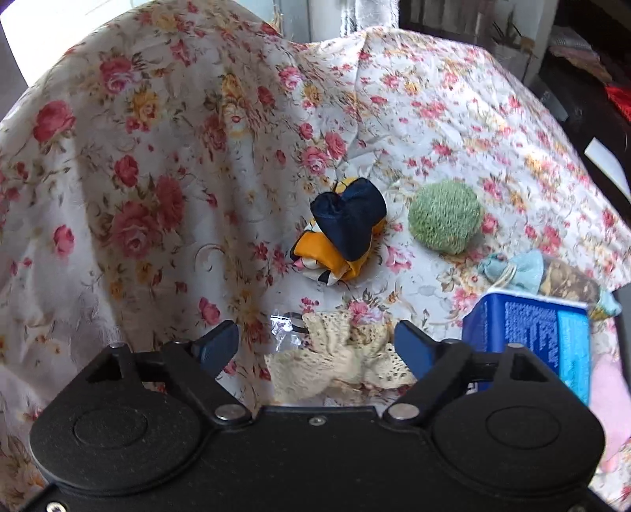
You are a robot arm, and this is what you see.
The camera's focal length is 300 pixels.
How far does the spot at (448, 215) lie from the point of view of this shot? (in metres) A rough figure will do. ~0.20 metres.
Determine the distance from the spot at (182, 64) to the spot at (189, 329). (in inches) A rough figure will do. ~7 inches.
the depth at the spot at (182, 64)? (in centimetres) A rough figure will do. ~15 centimetres.
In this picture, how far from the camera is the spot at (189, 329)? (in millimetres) ~155 millimetres.
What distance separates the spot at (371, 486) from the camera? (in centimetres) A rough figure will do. ~4 centimetres.
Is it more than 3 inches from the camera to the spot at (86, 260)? Yes.
